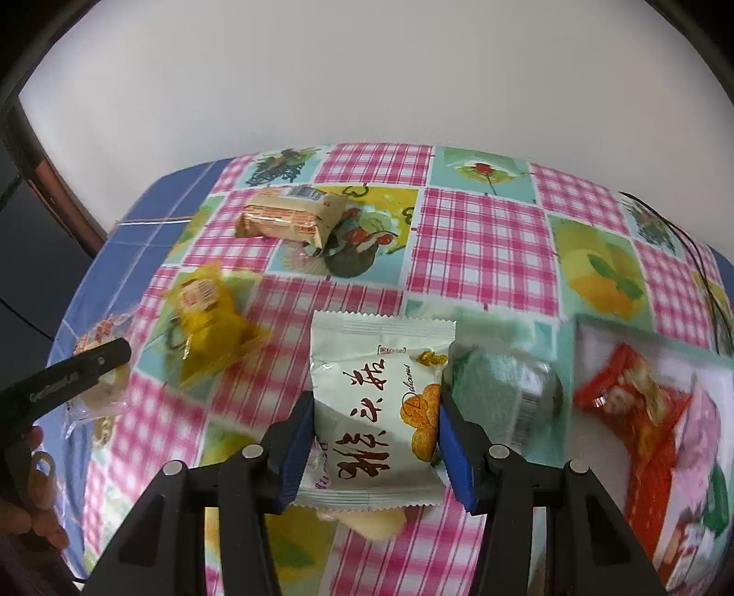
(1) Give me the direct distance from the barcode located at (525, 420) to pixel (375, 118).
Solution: 13.7in
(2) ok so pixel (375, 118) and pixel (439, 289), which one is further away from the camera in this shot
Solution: Pixel (375, 118)
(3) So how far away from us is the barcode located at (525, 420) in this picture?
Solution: 5.2in
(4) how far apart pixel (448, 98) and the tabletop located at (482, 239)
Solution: 7.3in
